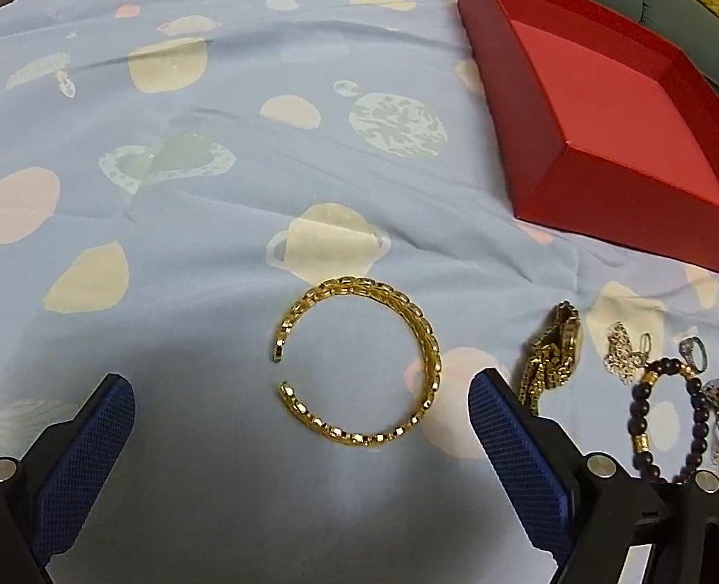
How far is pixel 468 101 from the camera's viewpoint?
229mm

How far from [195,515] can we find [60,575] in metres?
0.053

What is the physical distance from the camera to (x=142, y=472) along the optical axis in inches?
4.47

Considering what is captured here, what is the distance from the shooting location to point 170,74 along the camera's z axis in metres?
0.197

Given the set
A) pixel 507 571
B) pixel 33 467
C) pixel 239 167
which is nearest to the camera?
pixel 33 467

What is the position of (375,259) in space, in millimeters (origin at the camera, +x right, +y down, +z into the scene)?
(6, -12, 165)

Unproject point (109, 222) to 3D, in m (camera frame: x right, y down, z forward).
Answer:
(-0.100, -0.027, 0.151)

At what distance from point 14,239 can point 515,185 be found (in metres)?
0.228

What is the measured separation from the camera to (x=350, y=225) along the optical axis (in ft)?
0.557

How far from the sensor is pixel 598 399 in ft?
0.513

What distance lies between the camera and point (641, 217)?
0.590ft

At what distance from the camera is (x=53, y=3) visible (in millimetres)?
223

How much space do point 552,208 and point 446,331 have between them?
80mm

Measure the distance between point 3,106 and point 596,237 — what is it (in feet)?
1.090

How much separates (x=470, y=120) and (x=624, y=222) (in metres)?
0.101

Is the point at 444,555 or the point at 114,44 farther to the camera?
the point at 114,44

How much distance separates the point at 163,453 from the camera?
0.386 ft

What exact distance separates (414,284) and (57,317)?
134 millimetres

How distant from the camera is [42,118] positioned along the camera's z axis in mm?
168

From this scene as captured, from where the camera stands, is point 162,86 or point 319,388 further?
point 162,86

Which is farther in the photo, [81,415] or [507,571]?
[507,571]

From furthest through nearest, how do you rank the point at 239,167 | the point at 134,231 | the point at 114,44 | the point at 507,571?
the point at 114,44 > the point at 239,167 > the point at 134,231 > the point at 507,571

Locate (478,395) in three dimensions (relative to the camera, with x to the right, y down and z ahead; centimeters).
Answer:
(3.4, 2.9, 11.6)
